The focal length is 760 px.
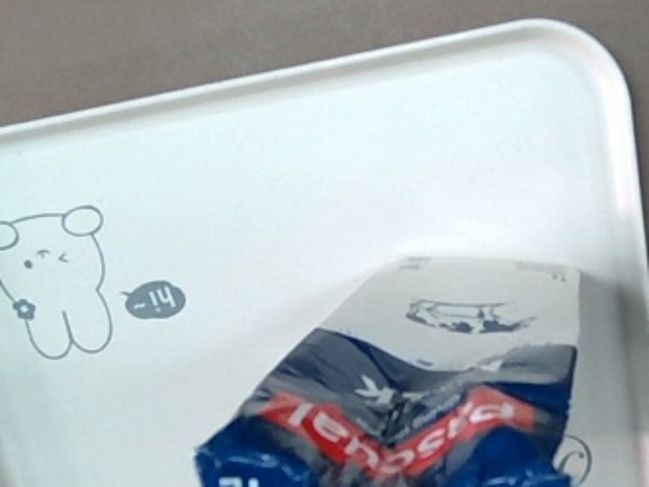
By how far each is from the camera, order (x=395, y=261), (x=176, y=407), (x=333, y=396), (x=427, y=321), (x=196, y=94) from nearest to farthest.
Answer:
(x=333, y=396) → (x=427, y=321) → (x=395, y=261) → (x=196, y=94) → (x=176, y=407)

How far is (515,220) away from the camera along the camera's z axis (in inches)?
10.93

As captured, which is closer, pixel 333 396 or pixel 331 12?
pixel 333 396

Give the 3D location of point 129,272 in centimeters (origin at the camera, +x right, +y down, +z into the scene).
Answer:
(-8.0, 1.3, 33.3)

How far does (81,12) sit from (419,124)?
5.68 inches

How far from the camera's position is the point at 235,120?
311mm

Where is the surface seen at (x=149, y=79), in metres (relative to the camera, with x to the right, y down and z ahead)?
(-0.067, -0.064, 0.323)

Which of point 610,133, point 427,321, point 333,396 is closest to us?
point 333,396

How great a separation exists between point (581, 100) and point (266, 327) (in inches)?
5.97

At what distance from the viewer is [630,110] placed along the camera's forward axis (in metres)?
0.262

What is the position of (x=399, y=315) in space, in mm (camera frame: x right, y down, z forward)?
(21, 20, 204)

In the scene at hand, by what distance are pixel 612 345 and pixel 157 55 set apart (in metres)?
0.210

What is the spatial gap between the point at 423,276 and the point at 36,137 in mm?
179

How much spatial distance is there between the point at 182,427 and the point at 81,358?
0.053 m

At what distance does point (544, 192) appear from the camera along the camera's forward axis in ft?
0.895

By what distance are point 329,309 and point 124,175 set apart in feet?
0.328

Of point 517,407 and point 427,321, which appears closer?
point 517,407

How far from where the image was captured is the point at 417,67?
0.285 meters

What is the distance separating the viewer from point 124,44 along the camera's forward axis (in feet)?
1.069

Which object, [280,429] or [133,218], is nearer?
[280,429]

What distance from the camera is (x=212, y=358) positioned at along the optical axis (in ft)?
1.071

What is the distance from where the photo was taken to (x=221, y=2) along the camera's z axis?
31.1 cm

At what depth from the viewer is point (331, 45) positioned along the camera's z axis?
298 mm
